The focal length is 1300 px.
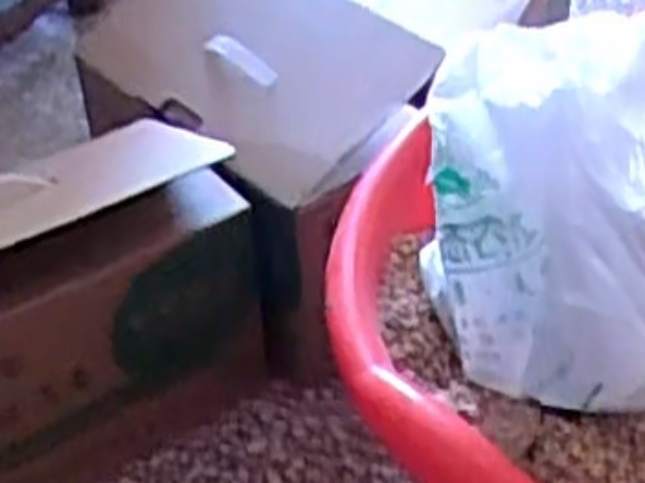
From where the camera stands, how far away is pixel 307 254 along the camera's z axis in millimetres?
1321

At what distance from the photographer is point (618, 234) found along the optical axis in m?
0.891

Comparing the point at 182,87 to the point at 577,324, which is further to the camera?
the point at 182,87

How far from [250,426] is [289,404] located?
0.152 feet

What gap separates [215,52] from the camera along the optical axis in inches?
57.41

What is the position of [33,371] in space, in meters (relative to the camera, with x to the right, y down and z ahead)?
(-0.255, 0.115, 1.154)

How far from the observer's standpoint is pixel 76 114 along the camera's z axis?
2.011 m

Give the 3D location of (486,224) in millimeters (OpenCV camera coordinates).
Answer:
(107, -11, 850)

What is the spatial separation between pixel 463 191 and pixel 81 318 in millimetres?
445

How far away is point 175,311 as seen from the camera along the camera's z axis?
48.97 inches

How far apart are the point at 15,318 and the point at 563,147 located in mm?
516

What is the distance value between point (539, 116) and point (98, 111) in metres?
0.808

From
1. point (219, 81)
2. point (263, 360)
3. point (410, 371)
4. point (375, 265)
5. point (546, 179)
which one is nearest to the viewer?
point (546, 179)

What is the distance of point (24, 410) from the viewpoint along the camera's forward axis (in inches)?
45.82

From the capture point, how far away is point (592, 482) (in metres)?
0.800

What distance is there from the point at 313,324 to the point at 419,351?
1.445 ft

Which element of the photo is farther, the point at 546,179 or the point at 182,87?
the point at 182,87

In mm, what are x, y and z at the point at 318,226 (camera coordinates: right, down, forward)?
(-3, -14, 1270)

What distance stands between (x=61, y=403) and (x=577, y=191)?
0.559 meters

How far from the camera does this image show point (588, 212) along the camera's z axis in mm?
863

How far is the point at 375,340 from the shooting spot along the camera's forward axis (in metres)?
0.912

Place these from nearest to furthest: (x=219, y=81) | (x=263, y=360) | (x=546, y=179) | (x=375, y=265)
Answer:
(x=546, y=179) → (x=375, y=265) → (x=263, y=360) → (x=219, y=81)

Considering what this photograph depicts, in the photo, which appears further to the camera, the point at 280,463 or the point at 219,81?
the point at 219,81
